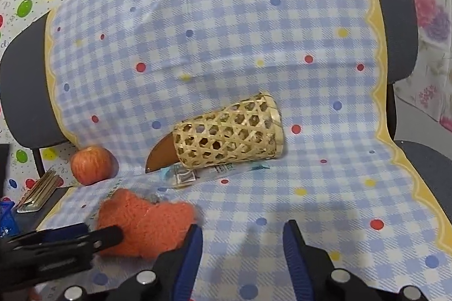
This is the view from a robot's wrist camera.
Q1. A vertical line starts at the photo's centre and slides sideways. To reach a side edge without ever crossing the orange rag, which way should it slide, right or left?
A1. Right.

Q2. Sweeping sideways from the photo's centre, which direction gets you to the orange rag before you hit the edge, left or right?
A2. Left.

